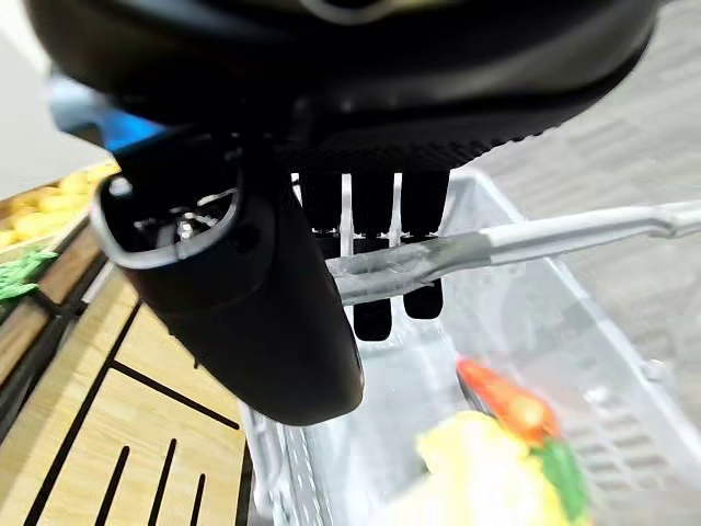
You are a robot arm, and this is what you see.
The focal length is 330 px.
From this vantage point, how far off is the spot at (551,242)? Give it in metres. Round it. Roughly 0.11m.
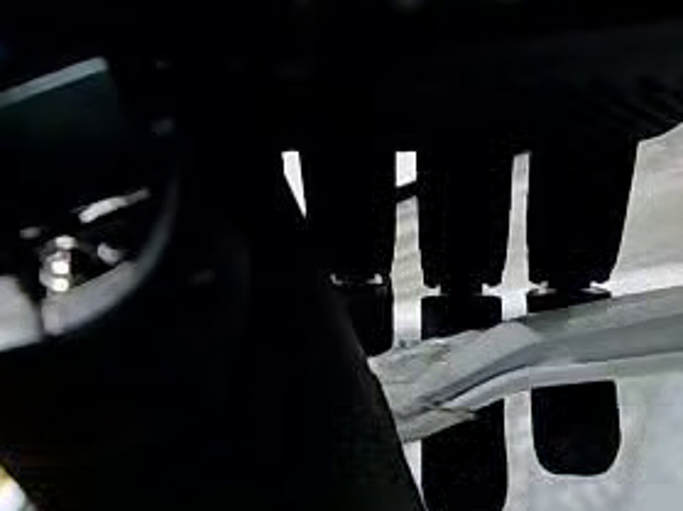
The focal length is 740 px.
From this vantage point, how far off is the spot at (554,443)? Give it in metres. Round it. Roughly 0.11m.
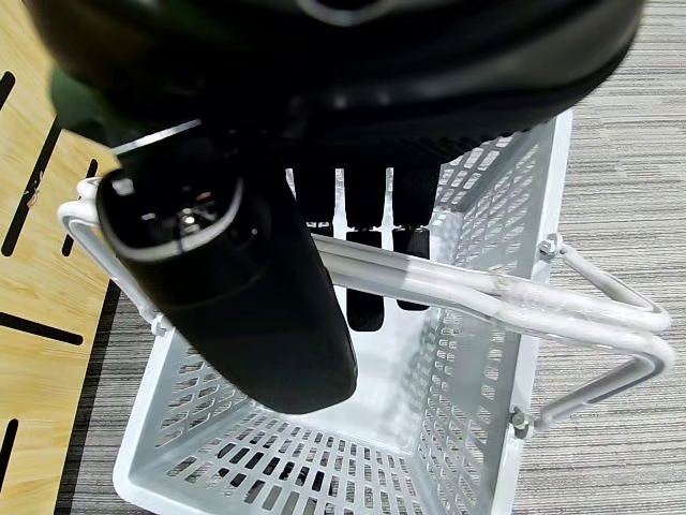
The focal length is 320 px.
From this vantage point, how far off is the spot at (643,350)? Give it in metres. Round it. Roughly 0.11m.
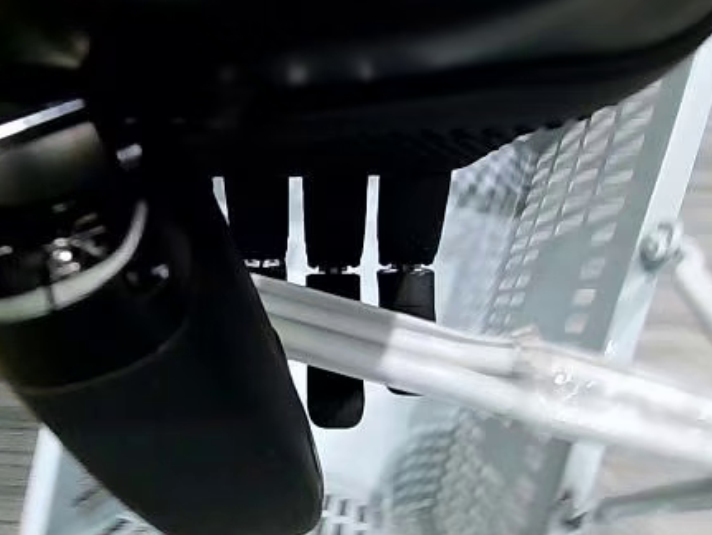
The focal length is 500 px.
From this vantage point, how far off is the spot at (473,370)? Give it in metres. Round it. Roughly 0.12m.
